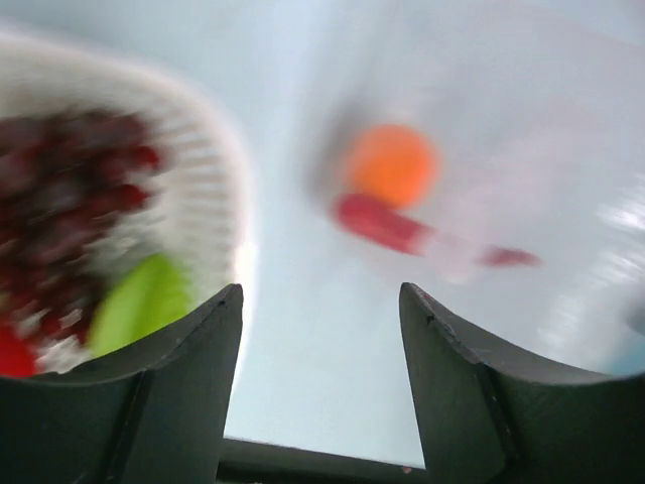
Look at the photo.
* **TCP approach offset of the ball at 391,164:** 24.5 centimetres.
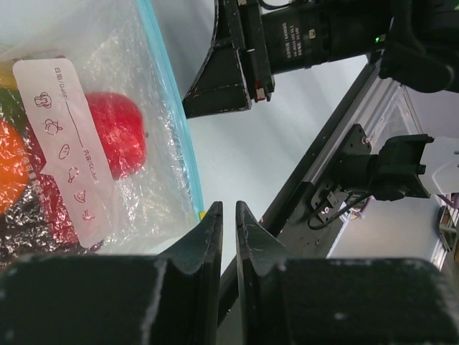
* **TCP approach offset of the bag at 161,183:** 11.6 centimetres.
